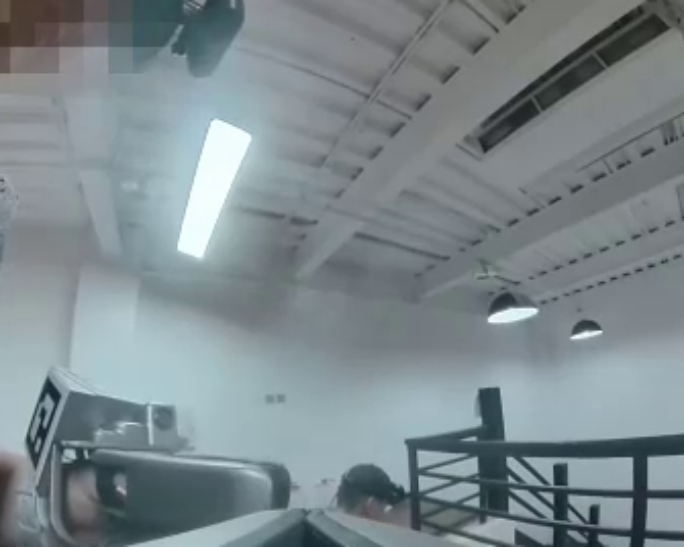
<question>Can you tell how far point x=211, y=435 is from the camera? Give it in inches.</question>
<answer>136.1</answer>
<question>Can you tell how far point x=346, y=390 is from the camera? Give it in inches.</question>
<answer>185.1</answer>
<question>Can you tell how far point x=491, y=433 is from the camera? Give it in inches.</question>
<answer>139.8</answer>
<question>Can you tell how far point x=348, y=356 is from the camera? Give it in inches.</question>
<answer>195.3</answer>
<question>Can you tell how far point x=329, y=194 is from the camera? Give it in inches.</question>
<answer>155.4</answer>
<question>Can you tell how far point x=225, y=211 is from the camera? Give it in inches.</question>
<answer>155.0</answer>
